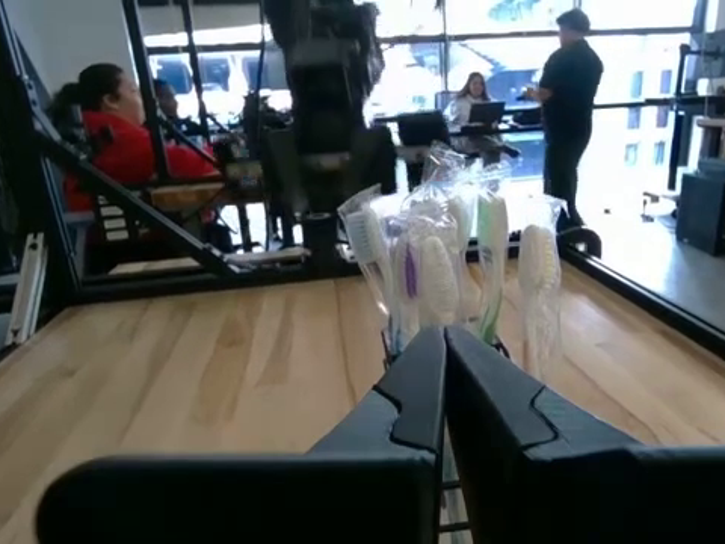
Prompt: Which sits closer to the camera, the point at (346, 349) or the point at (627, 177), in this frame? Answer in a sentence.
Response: The point at (346, 349) is closest.

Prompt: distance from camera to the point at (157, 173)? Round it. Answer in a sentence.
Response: Its depth is about 72 inches.

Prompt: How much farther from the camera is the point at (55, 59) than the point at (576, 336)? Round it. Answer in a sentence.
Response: The point at (55, 59) is 114 inches farther back.

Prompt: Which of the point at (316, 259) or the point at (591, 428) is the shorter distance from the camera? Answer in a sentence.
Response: That's the point at (591, 428).

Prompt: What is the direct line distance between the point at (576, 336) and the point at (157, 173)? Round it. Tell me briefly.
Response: 66 inches

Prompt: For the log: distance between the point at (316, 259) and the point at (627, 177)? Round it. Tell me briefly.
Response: Straight line: 181 inches.

